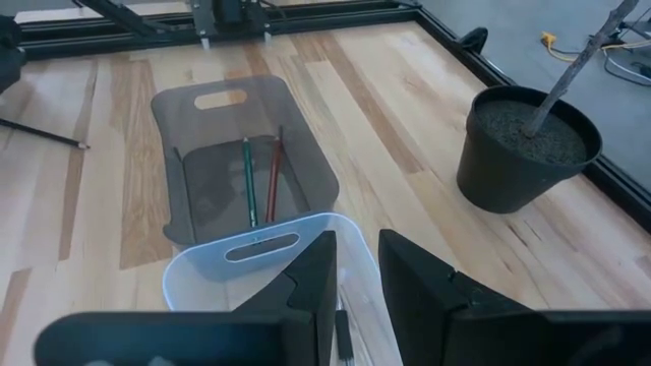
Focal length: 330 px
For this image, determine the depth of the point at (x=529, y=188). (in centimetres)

32.3 cm

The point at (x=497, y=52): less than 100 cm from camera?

no

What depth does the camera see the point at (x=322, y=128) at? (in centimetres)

44.5 cm

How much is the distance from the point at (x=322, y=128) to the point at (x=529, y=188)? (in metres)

0.251 m

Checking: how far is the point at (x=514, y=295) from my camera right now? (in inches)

12.2 in

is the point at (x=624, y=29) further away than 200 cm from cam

yes

